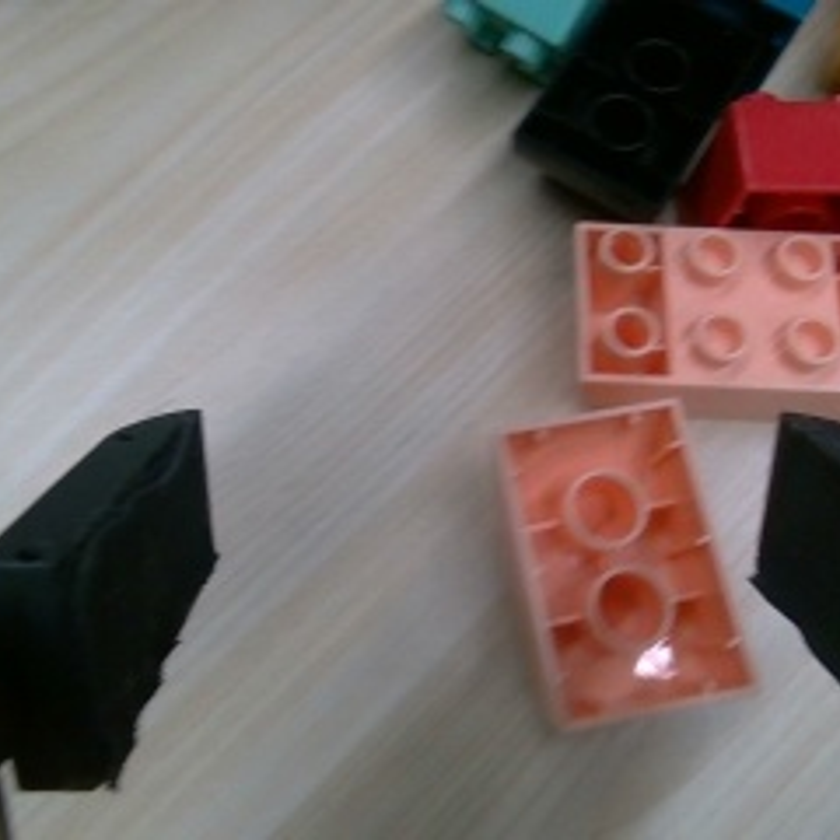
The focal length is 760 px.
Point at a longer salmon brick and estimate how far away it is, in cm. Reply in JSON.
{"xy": [750, 316], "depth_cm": 13.9}
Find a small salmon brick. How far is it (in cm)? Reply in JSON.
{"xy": [624, 572], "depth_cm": 12.7}
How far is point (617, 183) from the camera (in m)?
0.145
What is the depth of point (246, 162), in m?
0.169
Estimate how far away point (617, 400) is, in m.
0.143
